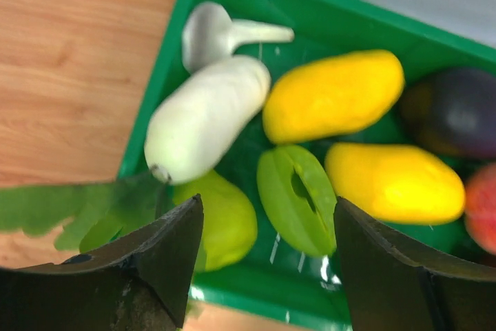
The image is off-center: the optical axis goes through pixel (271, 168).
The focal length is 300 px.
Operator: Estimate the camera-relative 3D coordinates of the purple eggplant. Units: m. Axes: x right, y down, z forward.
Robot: 0.152, -0.040, 0.217
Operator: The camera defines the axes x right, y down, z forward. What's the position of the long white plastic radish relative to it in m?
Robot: -0.043, -0.033, 0.194
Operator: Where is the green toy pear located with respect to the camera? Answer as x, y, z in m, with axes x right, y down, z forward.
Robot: -0.030, 0.037, 0.209
